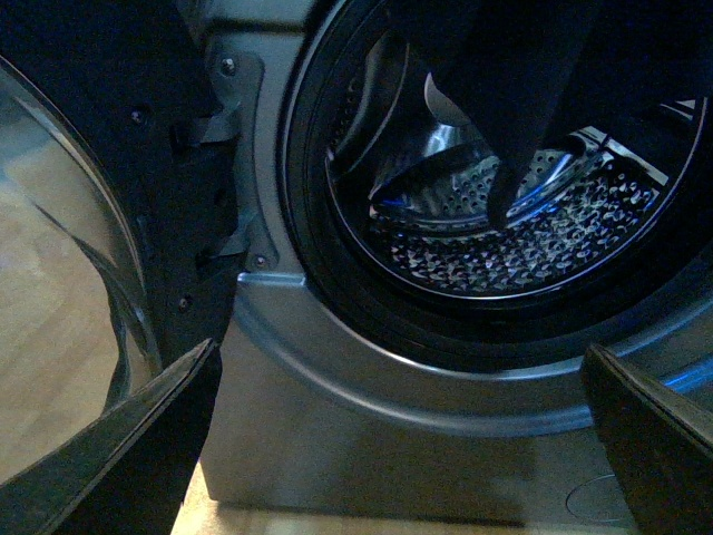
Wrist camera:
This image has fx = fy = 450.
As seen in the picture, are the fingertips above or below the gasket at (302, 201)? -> Below.
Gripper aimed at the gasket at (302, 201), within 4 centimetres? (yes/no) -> No.
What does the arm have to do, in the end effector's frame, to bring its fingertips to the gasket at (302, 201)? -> Left by 5.0 centimetres, down by 5.4 centimetres and forward by 24.0 centimetres.
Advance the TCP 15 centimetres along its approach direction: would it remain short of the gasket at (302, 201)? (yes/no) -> Yes.
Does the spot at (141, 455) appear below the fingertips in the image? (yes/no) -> Yes.
